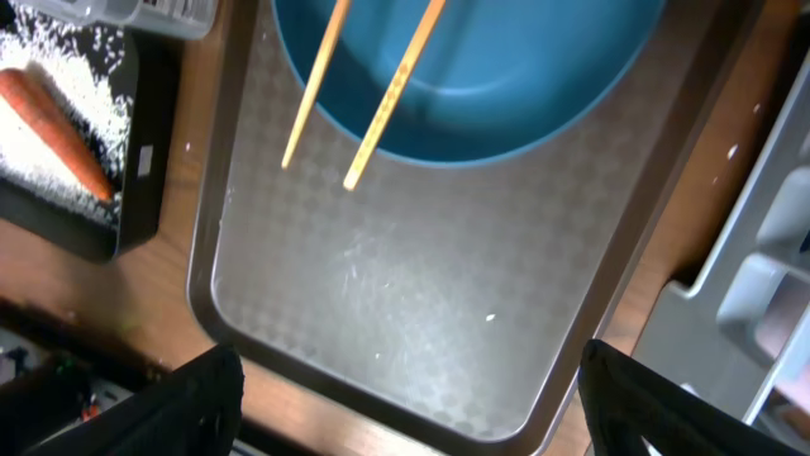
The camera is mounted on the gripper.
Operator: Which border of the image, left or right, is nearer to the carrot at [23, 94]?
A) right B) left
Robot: B
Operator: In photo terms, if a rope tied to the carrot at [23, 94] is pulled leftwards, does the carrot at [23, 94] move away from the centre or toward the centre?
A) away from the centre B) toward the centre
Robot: A
